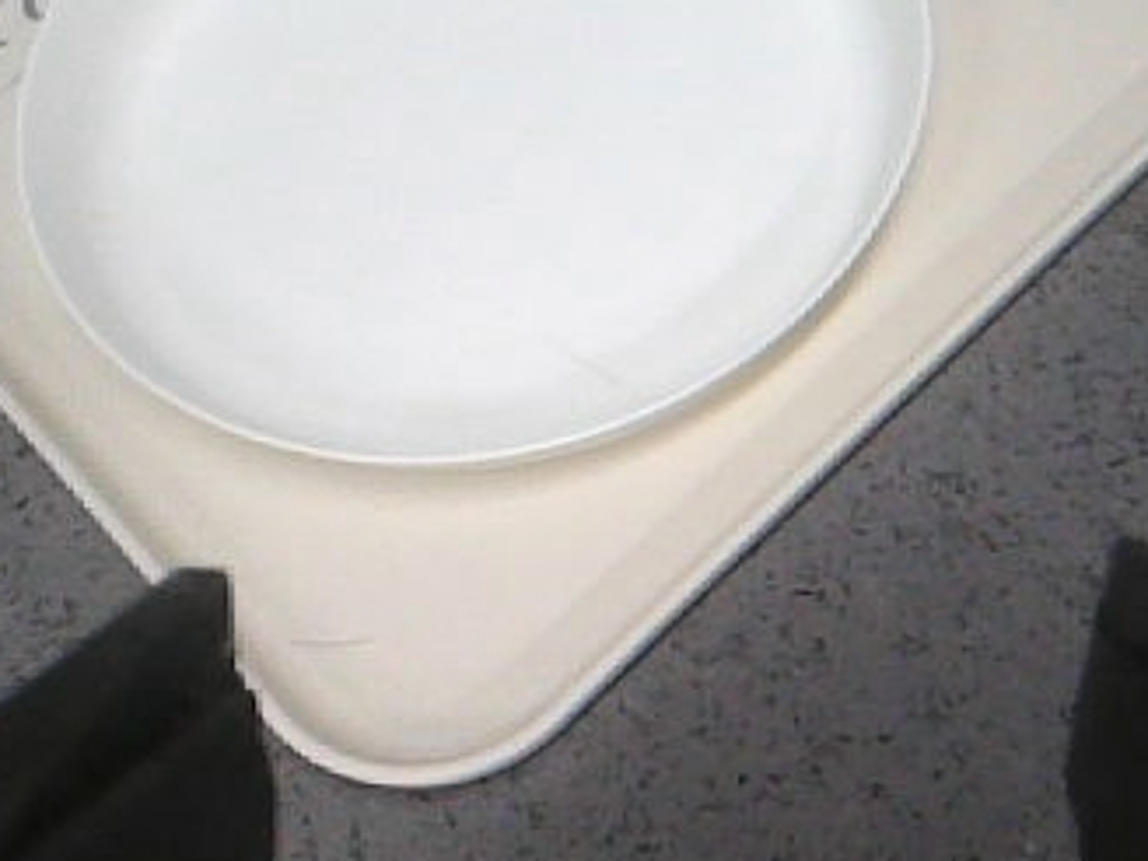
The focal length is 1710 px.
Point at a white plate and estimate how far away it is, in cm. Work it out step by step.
Position in the image: (467, 103)
Opposite edges: (22, 98), (925, 98)
Size in the image = 925 - 22 = 903 px
Real size: about 18.6 cm
Depth = focal length * real size / size in the image = 1710 * 18.6 / 903 = 35.2 cm
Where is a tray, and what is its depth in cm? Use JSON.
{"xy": [439, 617], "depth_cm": 30.6}
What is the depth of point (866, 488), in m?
0.312
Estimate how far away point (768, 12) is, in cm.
37.0
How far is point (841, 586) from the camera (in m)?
0.302
